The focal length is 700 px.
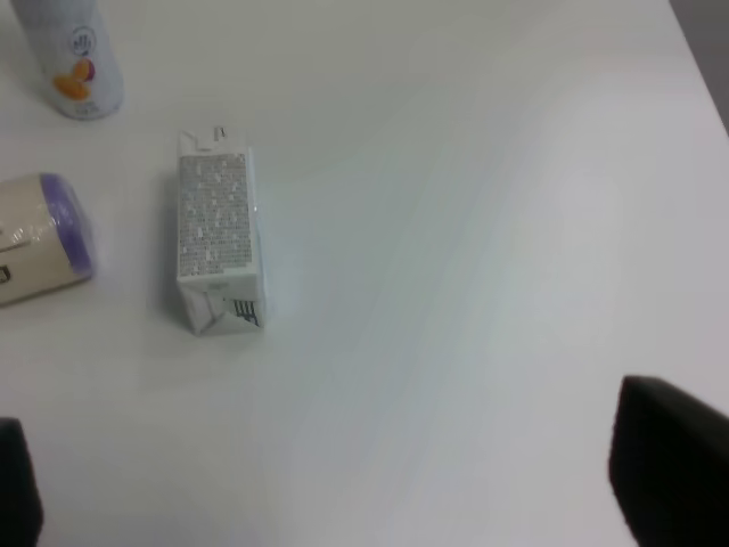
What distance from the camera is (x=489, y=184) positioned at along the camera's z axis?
48.7 cm

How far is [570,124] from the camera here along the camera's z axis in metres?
0.524

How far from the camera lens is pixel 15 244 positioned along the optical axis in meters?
0.377

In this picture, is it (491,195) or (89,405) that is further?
(491,195)

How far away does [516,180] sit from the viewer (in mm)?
490

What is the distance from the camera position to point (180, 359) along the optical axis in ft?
1.306

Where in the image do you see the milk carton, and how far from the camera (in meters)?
(219, 239), 0.366 meters

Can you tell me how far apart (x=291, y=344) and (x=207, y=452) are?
77 mm

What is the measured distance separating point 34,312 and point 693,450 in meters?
0.394

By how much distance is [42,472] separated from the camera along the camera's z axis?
0.359 m

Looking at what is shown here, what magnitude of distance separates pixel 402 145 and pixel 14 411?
11.77 inches

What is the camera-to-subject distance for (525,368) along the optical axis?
408mm

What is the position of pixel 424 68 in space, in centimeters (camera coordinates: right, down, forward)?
(4.2, -17.1, 54.9)

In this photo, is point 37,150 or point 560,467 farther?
point 37,150

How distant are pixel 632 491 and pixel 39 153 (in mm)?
467

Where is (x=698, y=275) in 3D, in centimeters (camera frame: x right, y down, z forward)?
(21.1, -0.8, 45.4)

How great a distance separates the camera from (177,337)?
1.331ft
